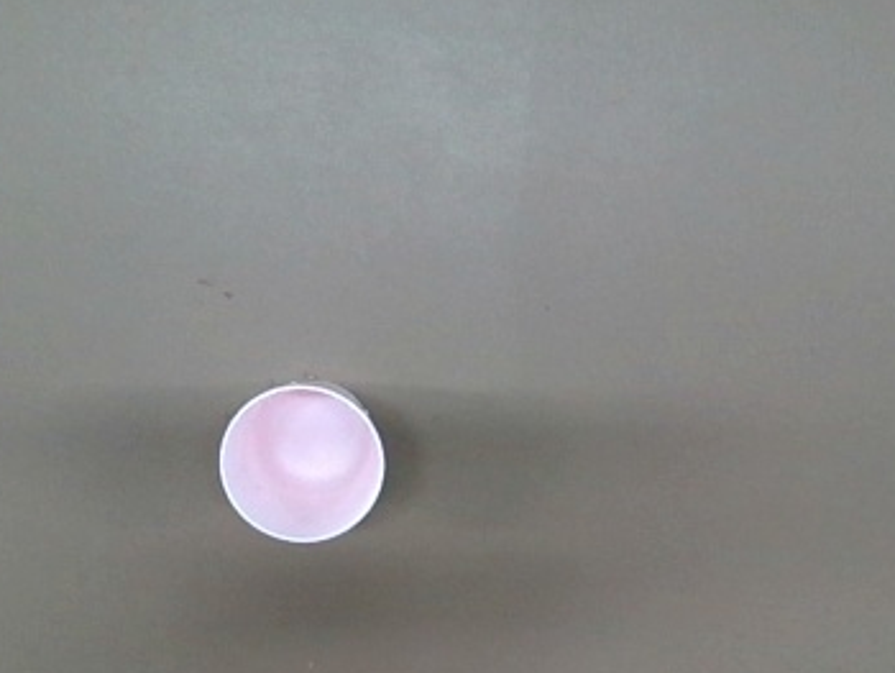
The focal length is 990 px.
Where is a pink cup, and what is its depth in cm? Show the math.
Position in the image: (303, 451)
Edges: (221, 461), (384, 461)
Apparent size = 384 - 221 = 163 px
True size ≈ 8.3 cm
Distance = focal length × true size / apparent size = 990 × 8.3 / 163 = 50.4 cm
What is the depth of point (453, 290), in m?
0.54
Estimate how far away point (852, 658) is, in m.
0.60
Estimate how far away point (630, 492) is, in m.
0.57
